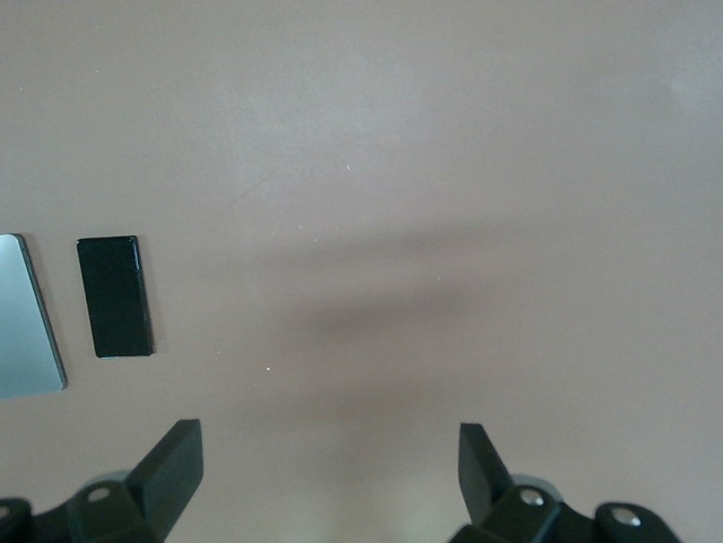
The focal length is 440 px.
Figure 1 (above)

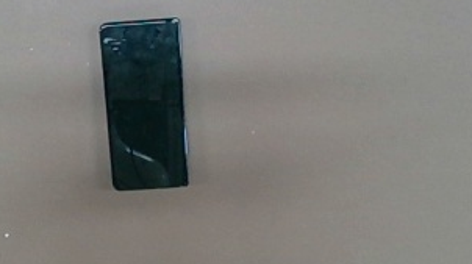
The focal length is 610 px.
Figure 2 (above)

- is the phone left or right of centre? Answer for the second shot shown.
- Left.
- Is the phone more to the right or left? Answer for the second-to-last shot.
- Left.
